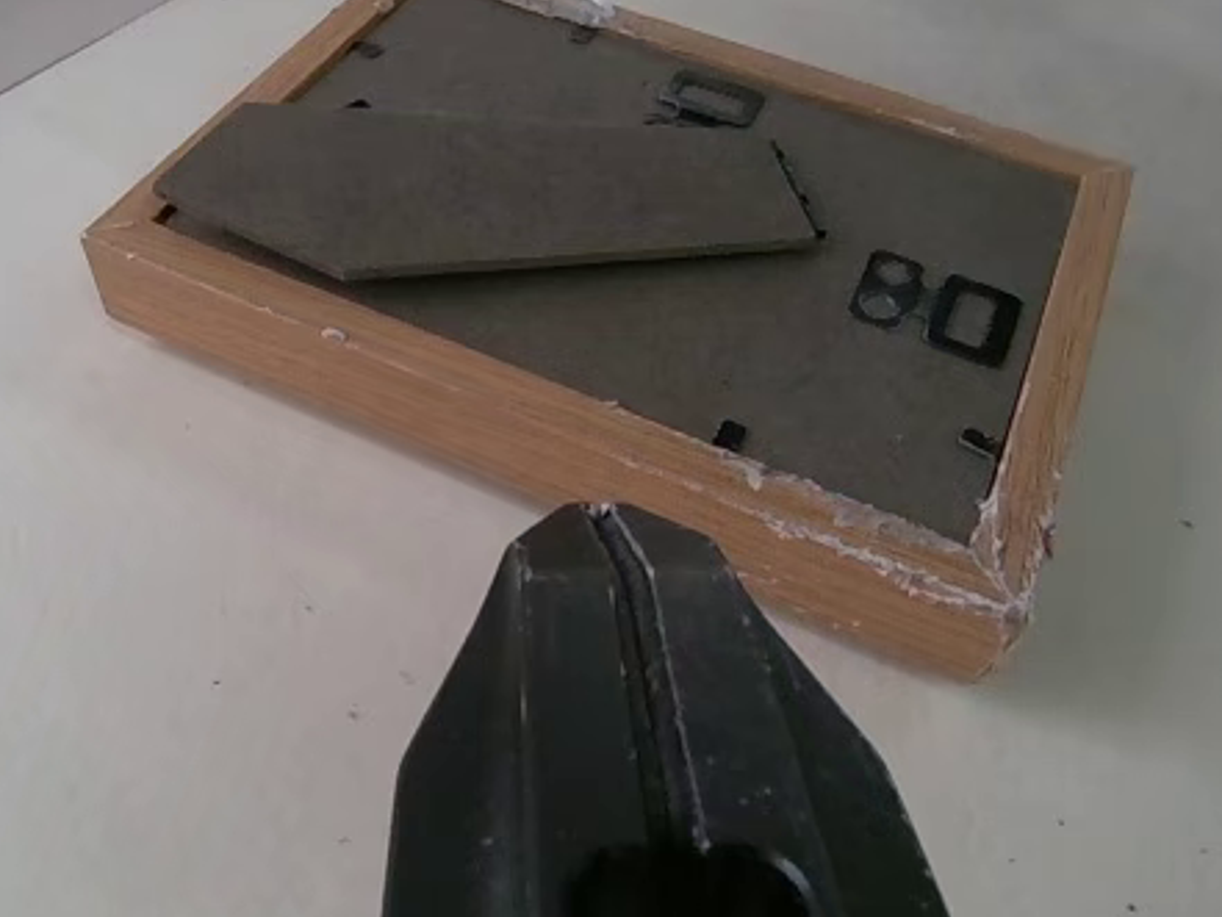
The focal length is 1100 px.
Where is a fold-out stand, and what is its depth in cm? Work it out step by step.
Pixel: (480, 192)
Edges: (156, 187), (801, 212)
Size in the image = √((801 - 156)² + (212 - 187)²) = 645 px
True size ≈ 11.3 cm
Depth = focal length × true size / size in the image = 1100 × 11.3 / 645 = 19.3 cm
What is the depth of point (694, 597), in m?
0.075
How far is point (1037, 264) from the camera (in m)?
0.187
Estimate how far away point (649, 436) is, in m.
0.165
